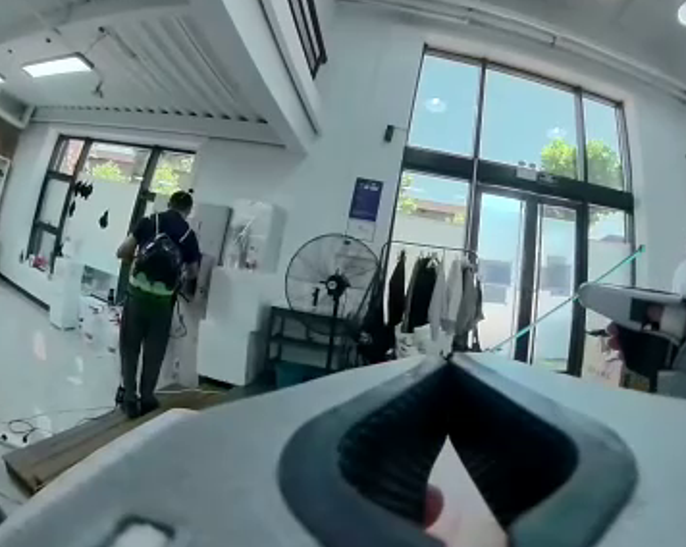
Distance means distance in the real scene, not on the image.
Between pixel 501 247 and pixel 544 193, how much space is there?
94.5 centimetres

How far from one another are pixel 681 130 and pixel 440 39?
14.574ft

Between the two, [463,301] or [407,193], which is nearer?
[463,301]

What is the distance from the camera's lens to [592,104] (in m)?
2.80

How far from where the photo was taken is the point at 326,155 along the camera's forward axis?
3.12 m

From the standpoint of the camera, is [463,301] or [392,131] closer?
[463,301]

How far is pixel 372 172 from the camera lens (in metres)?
3.04

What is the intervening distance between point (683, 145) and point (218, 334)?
22.607 feet

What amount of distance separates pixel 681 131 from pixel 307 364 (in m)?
6.47

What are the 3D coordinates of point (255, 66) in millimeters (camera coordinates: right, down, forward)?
(-681, -1327, 1708)

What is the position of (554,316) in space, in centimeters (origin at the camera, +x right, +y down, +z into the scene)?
(252.1, 65.5, 296.0)

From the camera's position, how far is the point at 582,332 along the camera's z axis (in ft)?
9.33

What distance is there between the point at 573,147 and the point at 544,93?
3.170ft

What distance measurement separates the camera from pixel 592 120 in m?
2.81

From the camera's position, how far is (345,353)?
110.66 inches

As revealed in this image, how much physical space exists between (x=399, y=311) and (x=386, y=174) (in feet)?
4.81

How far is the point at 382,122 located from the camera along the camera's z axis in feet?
9.96

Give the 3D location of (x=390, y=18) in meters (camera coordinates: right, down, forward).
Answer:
(0.391, -3.476, 3.042)

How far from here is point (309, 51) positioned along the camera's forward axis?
106.99 inches

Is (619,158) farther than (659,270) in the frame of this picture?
Yes

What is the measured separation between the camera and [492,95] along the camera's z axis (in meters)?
3.08
